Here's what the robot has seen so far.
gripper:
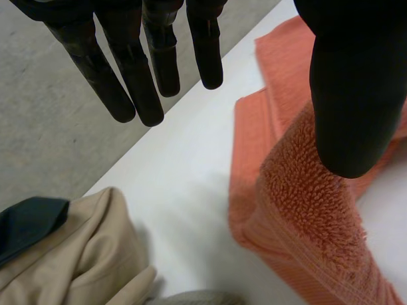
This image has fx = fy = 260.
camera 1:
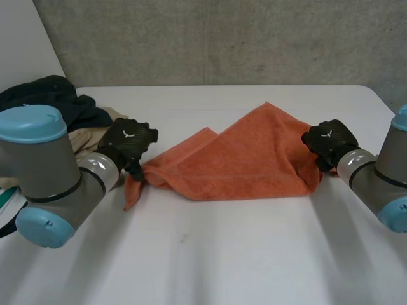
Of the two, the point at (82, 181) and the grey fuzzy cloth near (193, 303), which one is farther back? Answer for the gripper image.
The point at (82, 181)
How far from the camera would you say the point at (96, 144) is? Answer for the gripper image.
24.1in
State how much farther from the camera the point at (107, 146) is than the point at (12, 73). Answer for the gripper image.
4.5in
